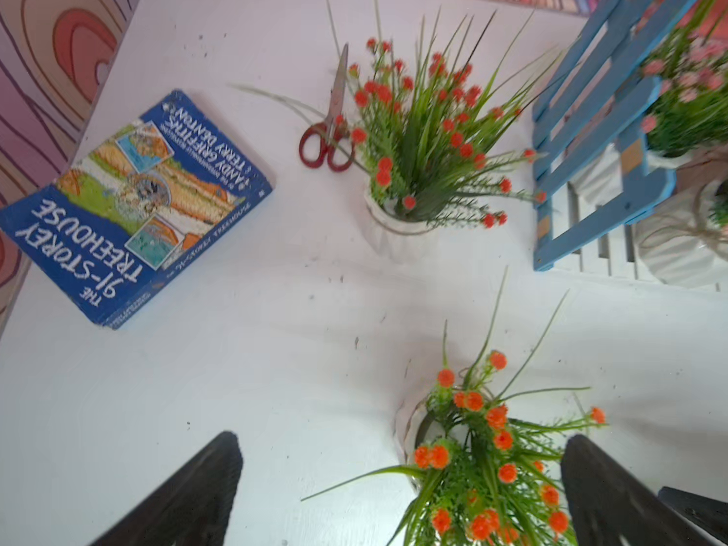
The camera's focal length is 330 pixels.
The width across the blue book at [126, 218] works out to 136 mm.
